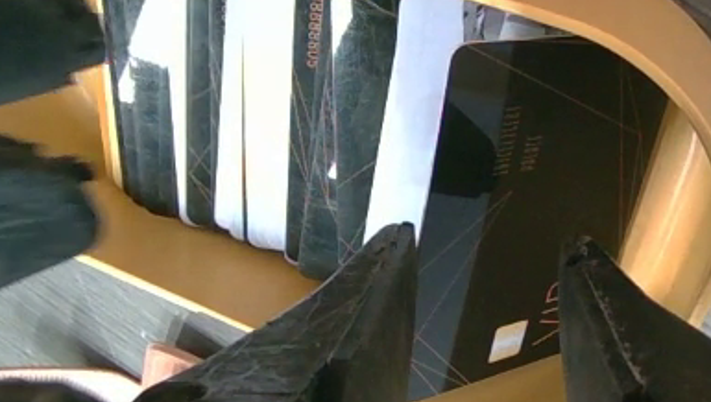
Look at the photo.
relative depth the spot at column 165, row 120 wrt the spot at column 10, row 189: 11 cm
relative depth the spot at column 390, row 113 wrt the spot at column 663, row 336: 8 cm
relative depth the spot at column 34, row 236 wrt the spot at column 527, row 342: -8 cm
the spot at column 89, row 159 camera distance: 24 cm
